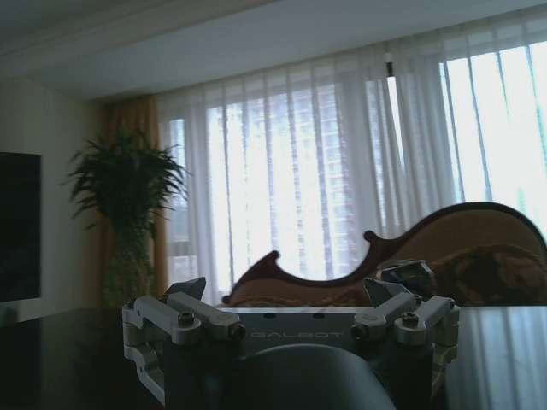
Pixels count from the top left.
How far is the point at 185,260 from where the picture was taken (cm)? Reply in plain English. Around 275 cm.
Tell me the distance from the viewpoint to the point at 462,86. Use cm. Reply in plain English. 223 cm from the camera.
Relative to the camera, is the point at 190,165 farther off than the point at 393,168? yep
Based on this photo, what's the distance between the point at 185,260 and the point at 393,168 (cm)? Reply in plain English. About 175 cm.
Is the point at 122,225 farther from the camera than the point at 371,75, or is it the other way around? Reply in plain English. It's the point at 371,75.
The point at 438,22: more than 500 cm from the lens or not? nope
